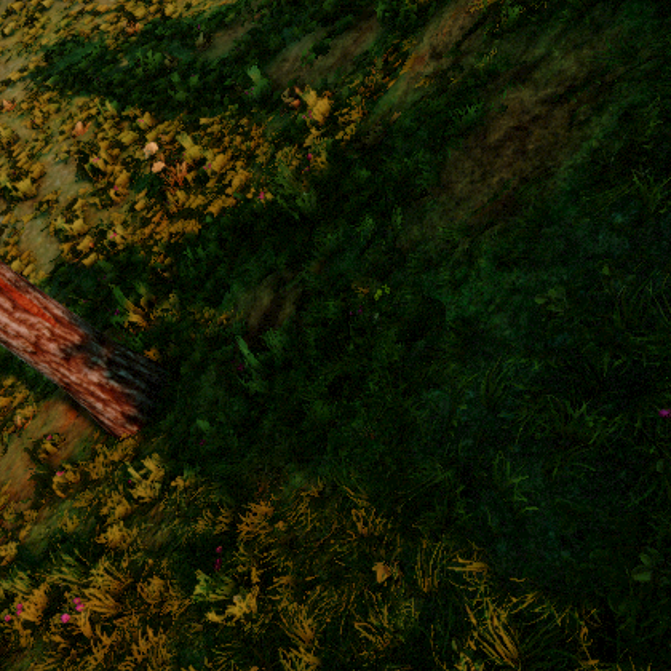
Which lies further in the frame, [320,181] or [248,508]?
[320,181]

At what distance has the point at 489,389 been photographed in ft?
8.17

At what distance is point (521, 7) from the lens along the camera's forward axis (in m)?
3.74

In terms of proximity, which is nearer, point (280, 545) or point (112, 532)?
point (280, 545)

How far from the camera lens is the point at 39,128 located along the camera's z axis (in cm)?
1096

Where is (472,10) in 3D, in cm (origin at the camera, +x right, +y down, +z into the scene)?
(106, -254, 432)

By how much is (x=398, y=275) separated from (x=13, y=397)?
6346mm

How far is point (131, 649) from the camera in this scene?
316cm

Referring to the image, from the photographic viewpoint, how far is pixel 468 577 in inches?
83.5

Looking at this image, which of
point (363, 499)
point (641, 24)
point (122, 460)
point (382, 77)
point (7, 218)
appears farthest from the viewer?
point (7, 218)

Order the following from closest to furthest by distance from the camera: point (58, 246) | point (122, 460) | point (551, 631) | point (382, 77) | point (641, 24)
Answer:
1. point (551, 631)
2. point (641, 24)
3. point (122, 460)
4. point (382, 77)
5. point (58, 246)

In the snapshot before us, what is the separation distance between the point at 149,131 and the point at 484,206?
844cm

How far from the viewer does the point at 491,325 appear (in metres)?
2.73

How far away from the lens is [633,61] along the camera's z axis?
9.34 ft

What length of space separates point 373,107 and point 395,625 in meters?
4.75

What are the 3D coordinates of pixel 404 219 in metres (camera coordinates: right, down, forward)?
(0.49, -0.83, 3.86)

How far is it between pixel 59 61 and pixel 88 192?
5.41m

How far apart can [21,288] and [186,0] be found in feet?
37.5

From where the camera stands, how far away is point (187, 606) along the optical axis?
3151 millimetres

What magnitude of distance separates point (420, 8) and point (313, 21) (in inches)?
150

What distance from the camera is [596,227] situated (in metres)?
2.54

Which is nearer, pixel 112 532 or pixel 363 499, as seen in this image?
pixel 363 499

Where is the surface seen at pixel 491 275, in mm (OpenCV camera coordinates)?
(848, -317, 2906)
